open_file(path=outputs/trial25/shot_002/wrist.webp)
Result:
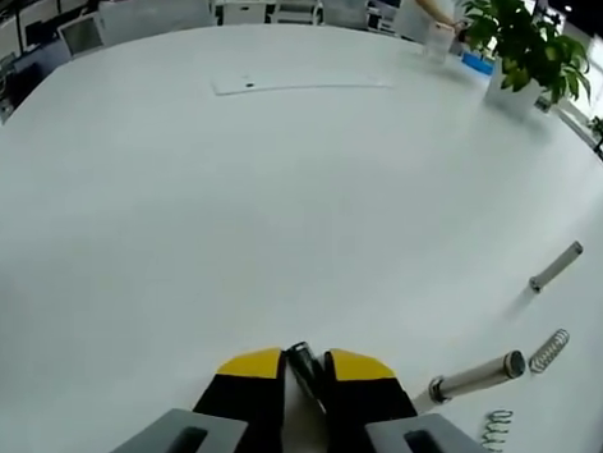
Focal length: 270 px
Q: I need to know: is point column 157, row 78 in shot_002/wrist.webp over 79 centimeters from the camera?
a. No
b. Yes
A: a
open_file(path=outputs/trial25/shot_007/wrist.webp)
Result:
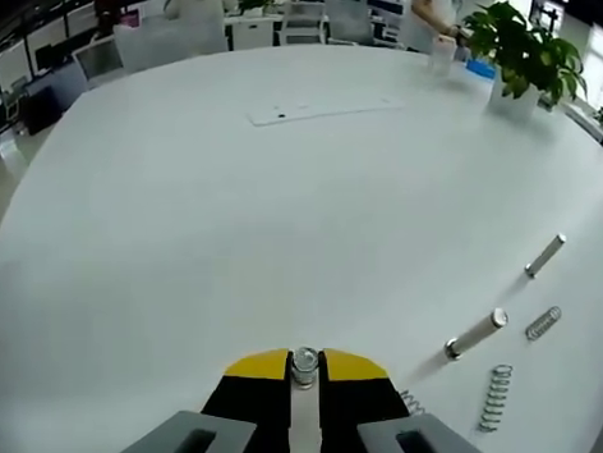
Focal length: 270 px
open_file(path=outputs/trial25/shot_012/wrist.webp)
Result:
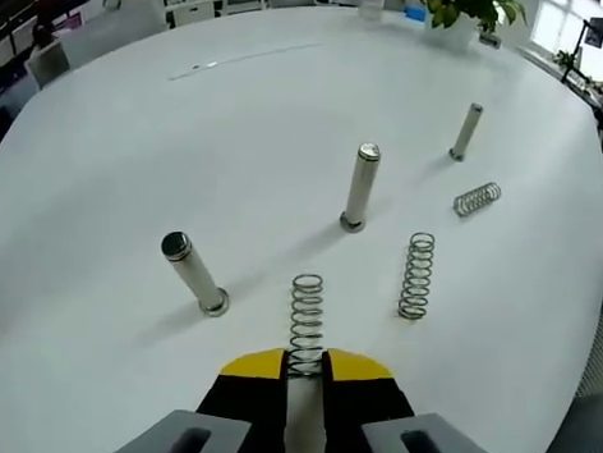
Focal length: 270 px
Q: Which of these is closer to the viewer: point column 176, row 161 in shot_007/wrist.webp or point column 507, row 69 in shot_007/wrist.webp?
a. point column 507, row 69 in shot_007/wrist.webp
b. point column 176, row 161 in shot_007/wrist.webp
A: b
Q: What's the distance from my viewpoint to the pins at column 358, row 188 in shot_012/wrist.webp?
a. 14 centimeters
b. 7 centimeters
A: a
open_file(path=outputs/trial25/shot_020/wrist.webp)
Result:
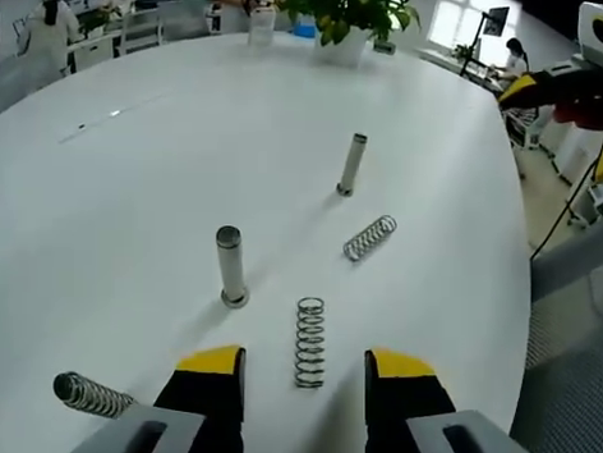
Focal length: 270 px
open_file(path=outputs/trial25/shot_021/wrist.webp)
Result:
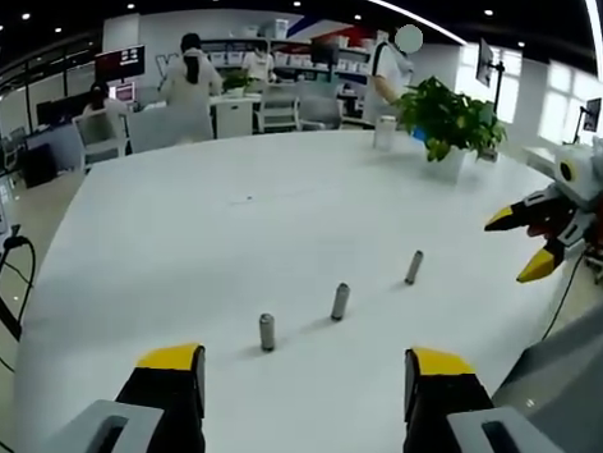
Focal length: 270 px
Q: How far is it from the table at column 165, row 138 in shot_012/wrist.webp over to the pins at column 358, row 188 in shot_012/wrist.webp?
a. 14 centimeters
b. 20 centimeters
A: b
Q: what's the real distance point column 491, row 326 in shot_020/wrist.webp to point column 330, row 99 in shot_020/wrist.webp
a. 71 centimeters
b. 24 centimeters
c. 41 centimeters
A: c
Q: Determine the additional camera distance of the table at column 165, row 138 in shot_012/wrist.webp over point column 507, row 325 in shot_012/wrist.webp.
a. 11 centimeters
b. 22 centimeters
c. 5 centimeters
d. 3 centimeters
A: a
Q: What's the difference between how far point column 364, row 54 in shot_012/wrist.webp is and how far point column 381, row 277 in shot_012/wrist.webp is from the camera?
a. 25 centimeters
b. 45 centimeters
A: a
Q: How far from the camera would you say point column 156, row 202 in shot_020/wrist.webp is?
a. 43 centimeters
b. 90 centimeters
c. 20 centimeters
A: c
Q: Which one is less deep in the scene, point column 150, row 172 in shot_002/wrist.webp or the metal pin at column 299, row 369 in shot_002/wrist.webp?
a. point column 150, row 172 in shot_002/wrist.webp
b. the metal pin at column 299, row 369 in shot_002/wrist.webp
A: b
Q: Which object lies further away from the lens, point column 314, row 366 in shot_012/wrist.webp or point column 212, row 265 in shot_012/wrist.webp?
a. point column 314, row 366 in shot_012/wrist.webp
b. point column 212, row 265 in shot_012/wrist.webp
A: b
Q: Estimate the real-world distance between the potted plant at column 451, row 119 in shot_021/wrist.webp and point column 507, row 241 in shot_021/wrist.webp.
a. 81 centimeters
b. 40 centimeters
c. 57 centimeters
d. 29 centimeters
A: b
